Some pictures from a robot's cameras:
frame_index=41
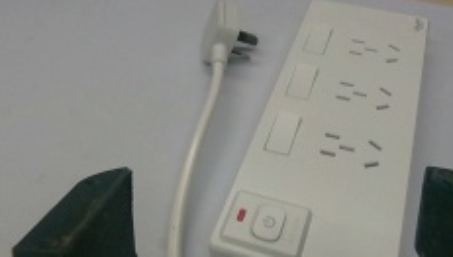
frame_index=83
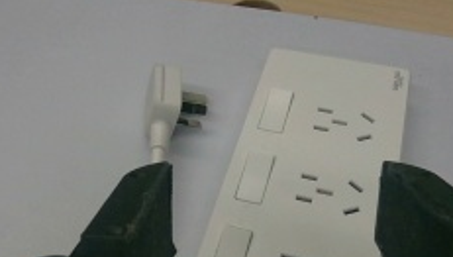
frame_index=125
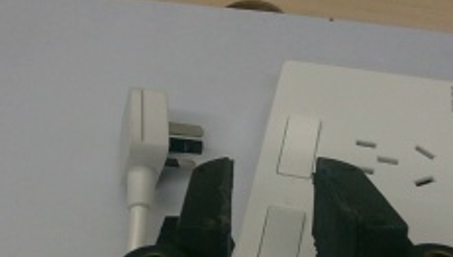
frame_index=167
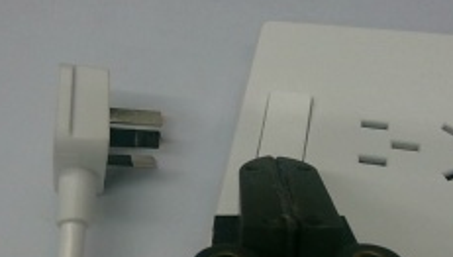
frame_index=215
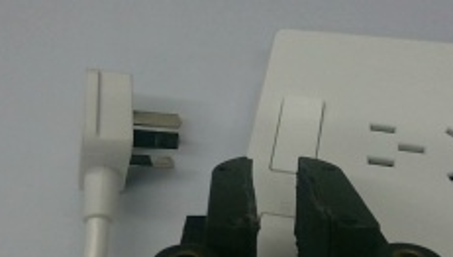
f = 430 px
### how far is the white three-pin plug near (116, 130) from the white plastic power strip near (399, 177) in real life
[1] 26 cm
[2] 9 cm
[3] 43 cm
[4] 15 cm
[2] 9 cm

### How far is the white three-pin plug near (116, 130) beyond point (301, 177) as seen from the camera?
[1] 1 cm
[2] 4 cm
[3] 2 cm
[2] 4 cm

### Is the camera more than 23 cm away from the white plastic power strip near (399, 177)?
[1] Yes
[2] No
[2] No

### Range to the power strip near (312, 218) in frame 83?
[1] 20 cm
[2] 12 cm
[1] 20 cm

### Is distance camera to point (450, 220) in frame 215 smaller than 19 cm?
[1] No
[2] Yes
[2] Yes

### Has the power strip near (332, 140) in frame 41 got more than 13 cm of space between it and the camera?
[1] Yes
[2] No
[1] Yes

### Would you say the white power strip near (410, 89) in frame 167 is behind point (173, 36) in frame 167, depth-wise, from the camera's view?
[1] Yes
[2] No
[2] No

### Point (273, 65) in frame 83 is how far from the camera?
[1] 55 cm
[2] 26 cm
[2] 26 cm

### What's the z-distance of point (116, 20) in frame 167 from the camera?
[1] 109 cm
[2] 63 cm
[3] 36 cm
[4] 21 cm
[4] 21 cm

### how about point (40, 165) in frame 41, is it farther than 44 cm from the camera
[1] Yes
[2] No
[2] No

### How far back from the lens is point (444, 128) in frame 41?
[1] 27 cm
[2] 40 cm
[1] 27 cm

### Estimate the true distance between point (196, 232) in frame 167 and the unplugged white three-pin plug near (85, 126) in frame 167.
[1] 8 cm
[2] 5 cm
[2] 5 cm

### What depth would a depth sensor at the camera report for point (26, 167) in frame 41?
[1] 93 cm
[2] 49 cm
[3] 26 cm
[3] 26 cm

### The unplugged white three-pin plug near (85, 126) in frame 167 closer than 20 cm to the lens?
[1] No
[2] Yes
[2] Yes

